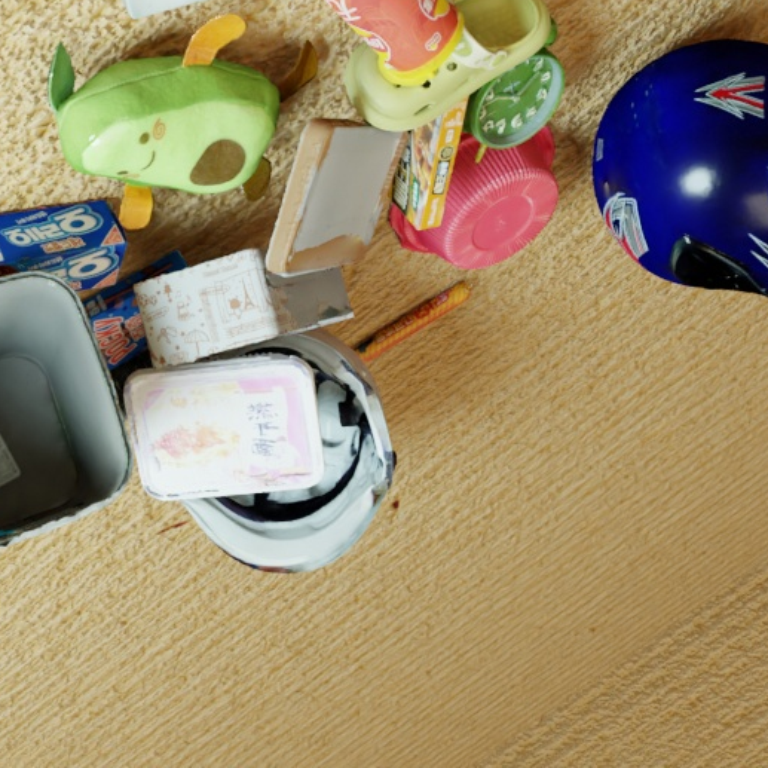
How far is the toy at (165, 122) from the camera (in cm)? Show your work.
Endpoints: (49, 76), (314, 76)
Physical size ≈ 21.1 cm
Apparent size = 314 - 49 = 265 px
Focal length ≈ 1360 px
Depth = focal length × physical size / apparent size = 1360 × 21.1 / 265 = 108.3 cm
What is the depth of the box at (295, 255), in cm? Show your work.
Endpoints: (157, 367), (403, 134)
Physical size ≈ 29.1 cm
Apparent size = √((403 - 157)² + (367 - 134)²) = 339 px
Depth = focal length × physical size / apparent size = 1360 × 29.1 / 339 = 116.7 cm
